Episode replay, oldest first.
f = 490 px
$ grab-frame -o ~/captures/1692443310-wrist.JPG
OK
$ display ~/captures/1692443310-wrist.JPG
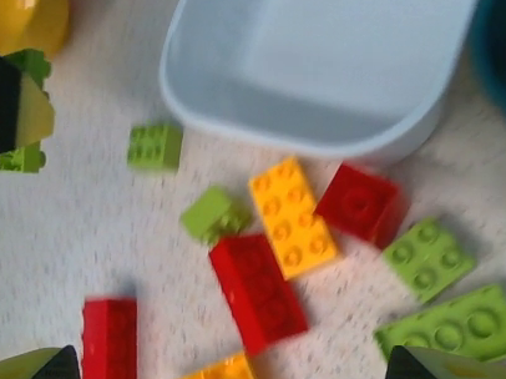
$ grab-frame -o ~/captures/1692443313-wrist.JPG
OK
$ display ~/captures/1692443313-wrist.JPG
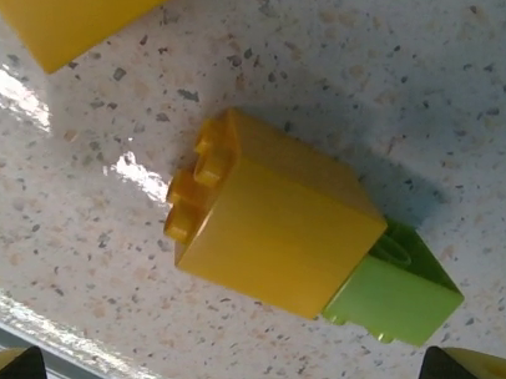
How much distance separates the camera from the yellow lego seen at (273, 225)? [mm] 107 mm.
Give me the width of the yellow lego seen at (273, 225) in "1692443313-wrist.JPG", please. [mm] 50 mm.
